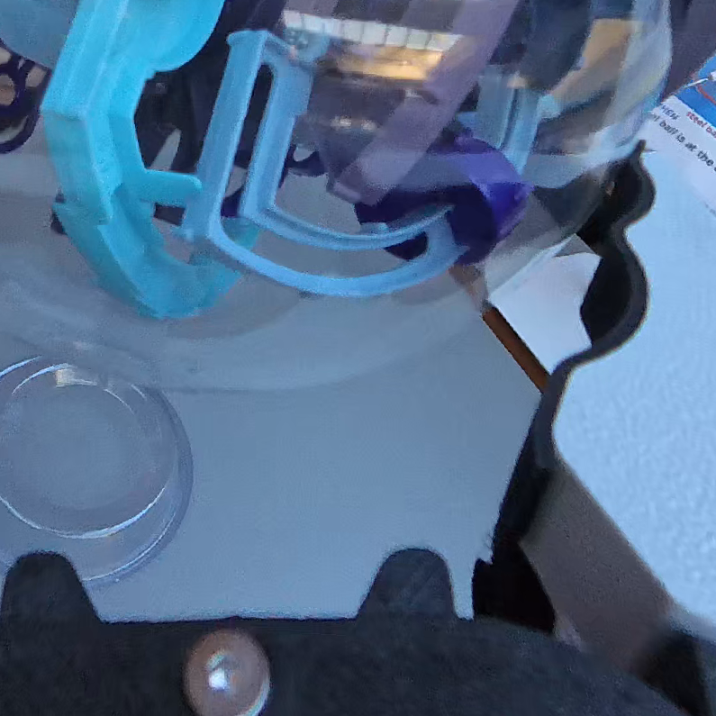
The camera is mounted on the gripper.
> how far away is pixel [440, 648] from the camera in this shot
60mm
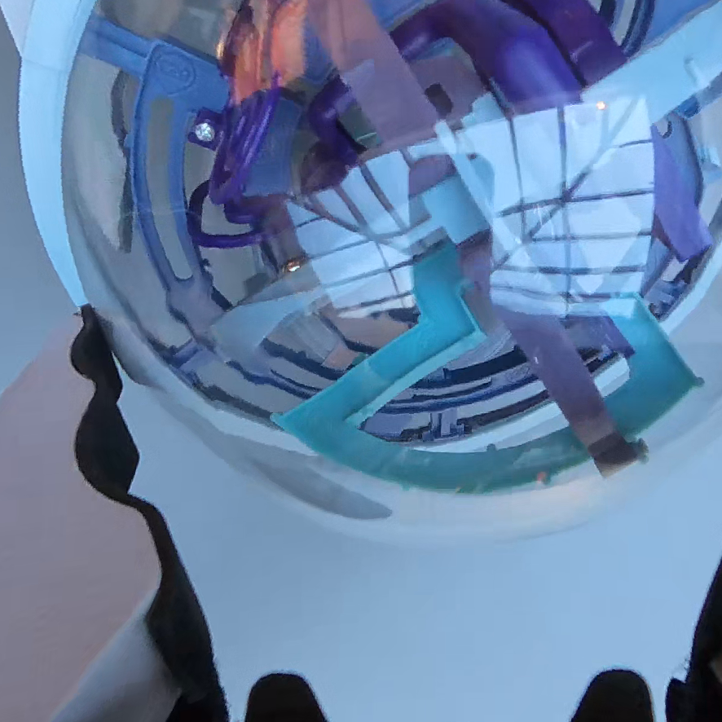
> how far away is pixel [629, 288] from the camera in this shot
95mm
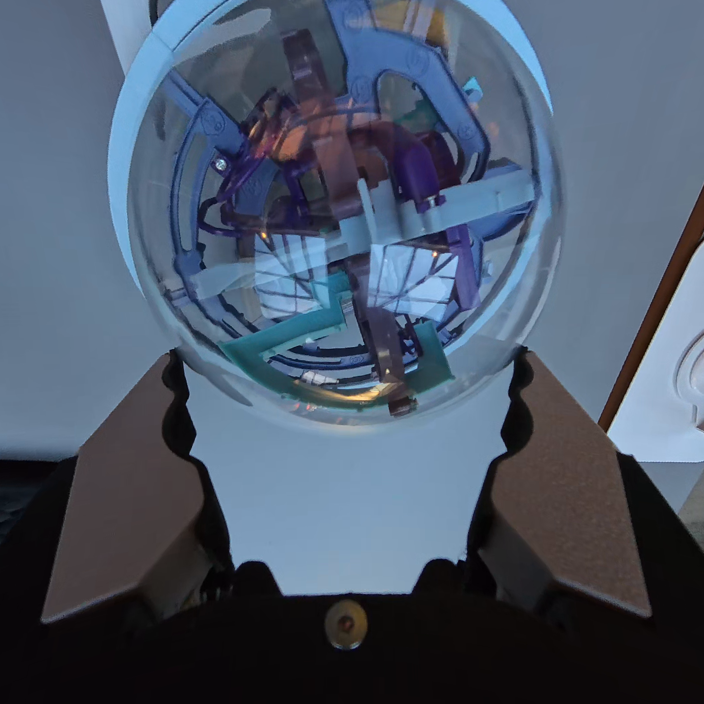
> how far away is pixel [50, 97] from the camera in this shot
190mm
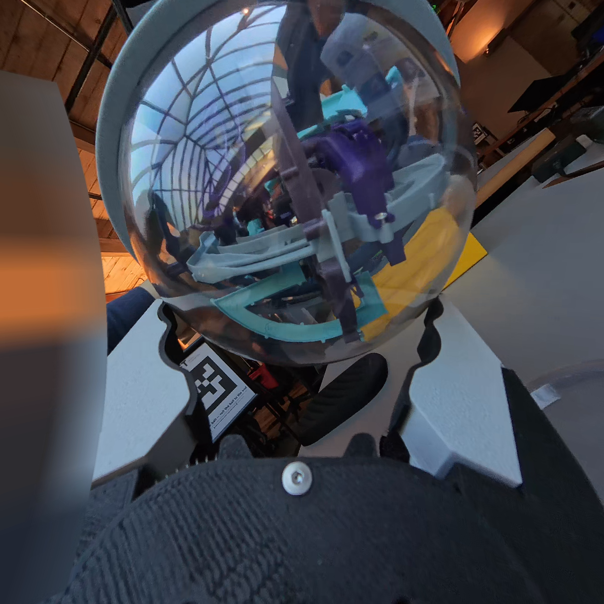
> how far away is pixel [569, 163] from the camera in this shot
462mm
